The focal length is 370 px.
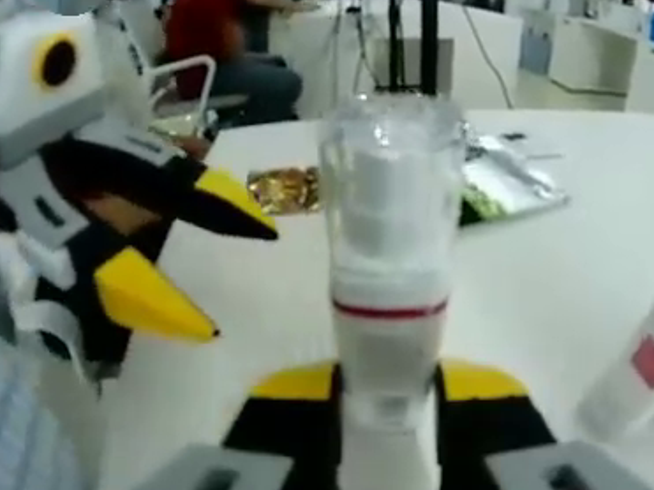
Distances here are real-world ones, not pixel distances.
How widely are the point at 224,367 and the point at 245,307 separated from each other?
0.039 meters

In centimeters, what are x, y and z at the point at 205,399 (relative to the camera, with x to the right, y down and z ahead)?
(-5.8, 7.1, 15.4)

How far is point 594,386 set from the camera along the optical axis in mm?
116

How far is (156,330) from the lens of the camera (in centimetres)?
13.0

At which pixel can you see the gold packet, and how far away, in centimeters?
(286, 189), 28.8 centimeters

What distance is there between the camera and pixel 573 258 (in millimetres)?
200

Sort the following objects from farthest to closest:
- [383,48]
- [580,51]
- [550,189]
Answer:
1. [580,51]
2. [383,48]
3. [550,189]

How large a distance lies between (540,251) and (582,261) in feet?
0.100

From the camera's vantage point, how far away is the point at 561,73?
256.6 cm

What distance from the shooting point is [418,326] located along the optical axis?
0.287ft

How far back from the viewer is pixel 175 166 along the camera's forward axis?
0.177 m

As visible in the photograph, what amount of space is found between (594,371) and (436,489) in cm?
9.6

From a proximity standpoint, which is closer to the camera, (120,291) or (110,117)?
(120,291)

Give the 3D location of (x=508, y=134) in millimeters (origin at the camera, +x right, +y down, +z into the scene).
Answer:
(195, -118, 354)

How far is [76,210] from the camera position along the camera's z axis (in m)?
0.133

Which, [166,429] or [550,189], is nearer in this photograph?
[166,429]

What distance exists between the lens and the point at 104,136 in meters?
0.170
